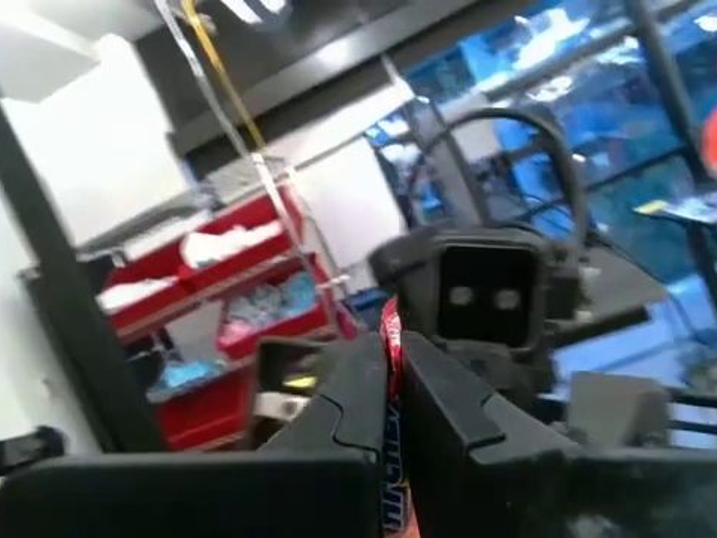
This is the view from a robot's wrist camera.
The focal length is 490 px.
the spot at pixel (348, 85) z distance from camera	3.33 metres
farthest of the spot at pixel (212, 432) and the spot at pixel (602, 192)	the spot at pixel (602, 192)
distance from the spot at pixel (42, 97) to the spot at pixel (212, 432)	2.59 metres
the spot at pixel (185, 328) depth value	2.67 metres
